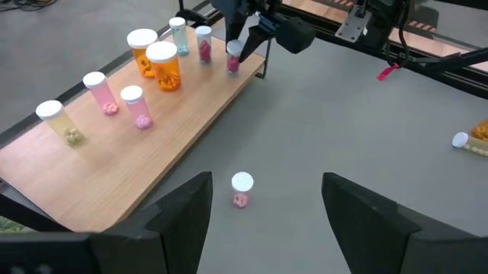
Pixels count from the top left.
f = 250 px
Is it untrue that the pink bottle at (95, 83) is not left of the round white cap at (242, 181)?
yes
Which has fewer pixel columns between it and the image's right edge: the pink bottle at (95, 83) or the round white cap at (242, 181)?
the round white cap
